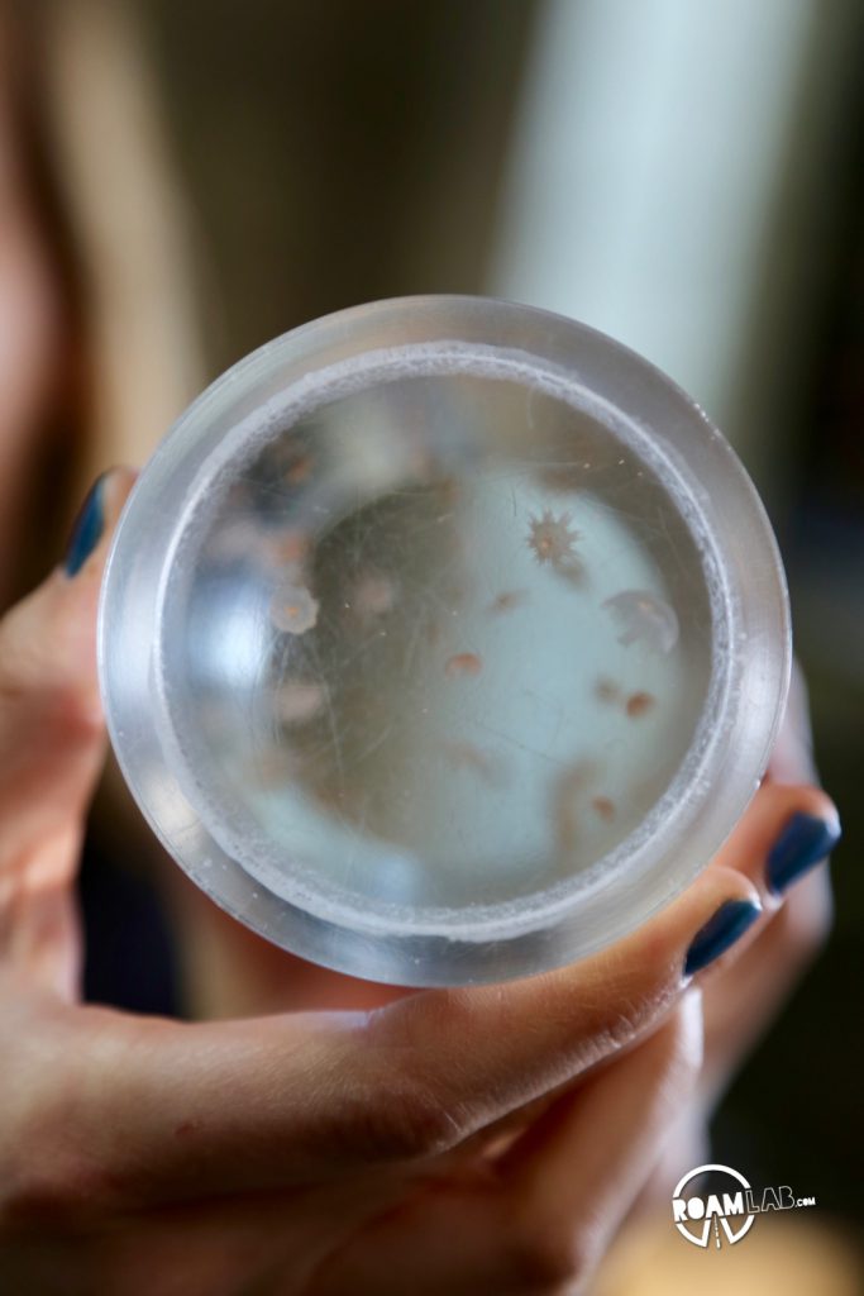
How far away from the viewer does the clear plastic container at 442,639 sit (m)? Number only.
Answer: 0.183
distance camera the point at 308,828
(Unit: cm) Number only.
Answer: 18.7
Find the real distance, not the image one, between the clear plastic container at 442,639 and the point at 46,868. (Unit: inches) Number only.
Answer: 2.9
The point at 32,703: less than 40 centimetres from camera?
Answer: Yep
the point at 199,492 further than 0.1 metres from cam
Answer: Yep
